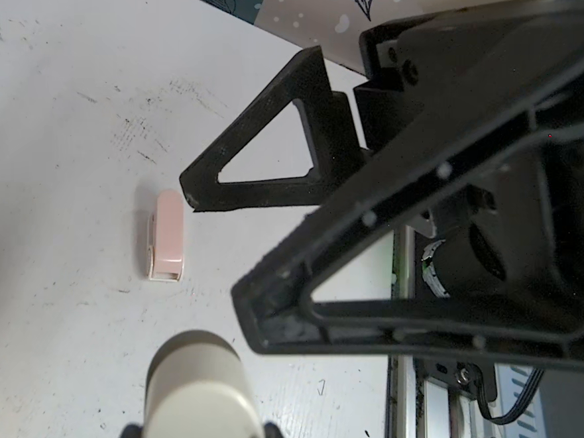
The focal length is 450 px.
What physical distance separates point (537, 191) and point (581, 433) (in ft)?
1.46

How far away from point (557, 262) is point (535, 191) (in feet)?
0.05

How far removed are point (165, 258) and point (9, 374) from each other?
0.13m

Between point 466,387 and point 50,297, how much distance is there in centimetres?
35.0

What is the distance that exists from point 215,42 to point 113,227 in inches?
10.65

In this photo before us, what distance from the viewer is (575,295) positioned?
0.10 metres

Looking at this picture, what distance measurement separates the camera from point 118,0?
1.606 feet

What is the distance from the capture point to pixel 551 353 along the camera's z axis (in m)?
0.10

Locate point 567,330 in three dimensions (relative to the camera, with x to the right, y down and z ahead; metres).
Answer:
(0.051, 0.020, 0.101)

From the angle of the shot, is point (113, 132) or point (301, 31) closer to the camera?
point (113, 132)

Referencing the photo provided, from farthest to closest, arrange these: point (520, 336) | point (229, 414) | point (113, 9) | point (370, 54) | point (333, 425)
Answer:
point (113, 9), point (333, 425), point (370, 54), point (520, 336), point (229, 414)

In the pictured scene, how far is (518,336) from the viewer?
101 mm

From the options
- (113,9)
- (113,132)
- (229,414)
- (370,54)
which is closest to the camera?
(229,414)

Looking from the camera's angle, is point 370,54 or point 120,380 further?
point 120,380

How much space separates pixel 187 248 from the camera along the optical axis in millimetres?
380

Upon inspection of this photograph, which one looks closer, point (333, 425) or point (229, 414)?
point (229, 414)

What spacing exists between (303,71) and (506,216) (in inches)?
4.15

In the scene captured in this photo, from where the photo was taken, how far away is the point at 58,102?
0.39 meters

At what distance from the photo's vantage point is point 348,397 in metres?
0.38

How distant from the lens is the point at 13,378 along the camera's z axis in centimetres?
27.7

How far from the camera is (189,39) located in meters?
0.51

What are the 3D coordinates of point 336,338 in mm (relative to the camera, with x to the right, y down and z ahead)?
(8, 23, 100)

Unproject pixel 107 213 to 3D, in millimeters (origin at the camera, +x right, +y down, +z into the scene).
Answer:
(-159, -4, 361)
